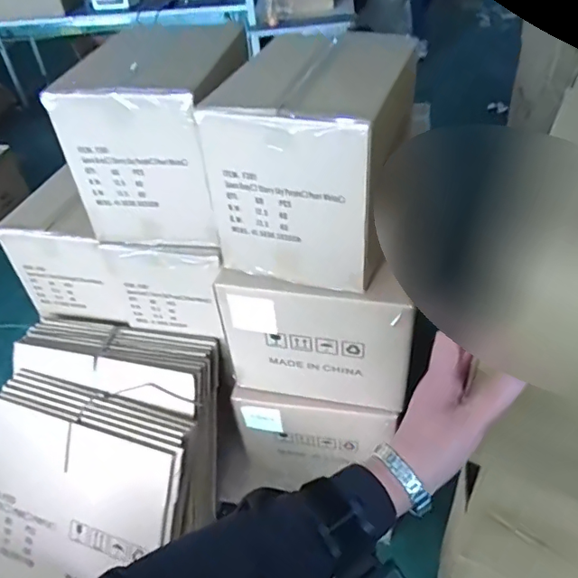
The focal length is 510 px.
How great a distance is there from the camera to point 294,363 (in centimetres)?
121.5

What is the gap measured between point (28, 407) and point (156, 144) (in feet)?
2.45

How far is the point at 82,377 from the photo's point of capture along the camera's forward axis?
131.5 cm

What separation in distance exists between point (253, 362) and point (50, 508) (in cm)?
62.2

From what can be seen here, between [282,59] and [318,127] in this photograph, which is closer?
[318,127]

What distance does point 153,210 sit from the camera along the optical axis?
1.15m

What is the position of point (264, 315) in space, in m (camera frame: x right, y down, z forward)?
(-0.055, 0.059, 1.137)

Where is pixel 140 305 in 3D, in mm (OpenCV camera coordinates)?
(-393, 44, 1354)

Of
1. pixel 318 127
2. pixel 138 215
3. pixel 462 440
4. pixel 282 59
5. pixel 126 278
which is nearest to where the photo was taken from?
pixel 462 440

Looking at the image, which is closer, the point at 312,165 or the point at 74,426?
the point at 312,165

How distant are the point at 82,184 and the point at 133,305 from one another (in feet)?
1.19

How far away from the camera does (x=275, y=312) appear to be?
1.11m

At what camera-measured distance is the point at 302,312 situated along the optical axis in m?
1.10

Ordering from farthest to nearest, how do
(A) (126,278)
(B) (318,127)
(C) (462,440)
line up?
(A) (126,278) → (B) (318,127) → (C) (462,440)

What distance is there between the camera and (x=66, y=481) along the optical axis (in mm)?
1263

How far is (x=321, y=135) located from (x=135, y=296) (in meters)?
0.72

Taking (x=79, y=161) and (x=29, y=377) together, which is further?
(x=29, y=377)

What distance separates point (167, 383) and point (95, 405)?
193mm

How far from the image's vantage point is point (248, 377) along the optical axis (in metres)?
1.34

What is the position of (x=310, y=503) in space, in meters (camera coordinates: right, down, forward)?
(0.016, 0.160, 0.382)

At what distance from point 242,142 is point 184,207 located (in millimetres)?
309

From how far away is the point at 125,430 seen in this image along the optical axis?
1237 mm

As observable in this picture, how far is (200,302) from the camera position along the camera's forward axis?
1297 mm
